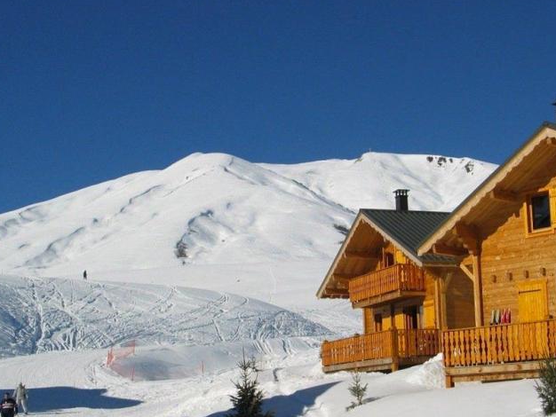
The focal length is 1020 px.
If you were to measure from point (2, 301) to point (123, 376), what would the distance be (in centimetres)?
2563

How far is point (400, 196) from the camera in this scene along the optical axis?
133 ft

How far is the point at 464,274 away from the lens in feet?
106

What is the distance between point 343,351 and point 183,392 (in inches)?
282

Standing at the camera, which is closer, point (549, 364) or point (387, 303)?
point (549, 364)

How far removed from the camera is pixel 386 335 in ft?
100

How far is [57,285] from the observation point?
76.6 metres

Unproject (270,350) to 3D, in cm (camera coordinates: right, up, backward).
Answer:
(-41, -768, -5485)

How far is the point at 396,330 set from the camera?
30.3 meters

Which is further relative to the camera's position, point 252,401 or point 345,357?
point 345,357

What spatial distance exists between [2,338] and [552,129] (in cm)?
4156

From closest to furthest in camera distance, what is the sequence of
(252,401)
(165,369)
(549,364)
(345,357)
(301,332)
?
(549,364)
(252,401)
(345,357)
(165,369)
(301,332)

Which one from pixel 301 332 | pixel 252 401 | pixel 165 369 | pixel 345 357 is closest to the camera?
pixel 252 401

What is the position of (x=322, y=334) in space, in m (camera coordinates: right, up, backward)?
(2.86, -8.08, -65.08)

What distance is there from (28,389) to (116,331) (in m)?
22.4

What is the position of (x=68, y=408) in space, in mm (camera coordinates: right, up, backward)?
(-7342, -7030, -35597)

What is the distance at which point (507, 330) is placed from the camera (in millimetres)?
23104

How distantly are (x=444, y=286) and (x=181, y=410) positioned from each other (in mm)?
8918

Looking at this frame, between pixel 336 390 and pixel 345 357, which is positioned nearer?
pixel 336 390

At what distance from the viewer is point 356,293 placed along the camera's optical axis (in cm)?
3680

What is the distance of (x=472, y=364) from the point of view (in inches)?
929

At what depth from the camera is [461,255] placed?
27.8m

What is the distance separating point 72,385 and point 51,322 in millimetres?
22863
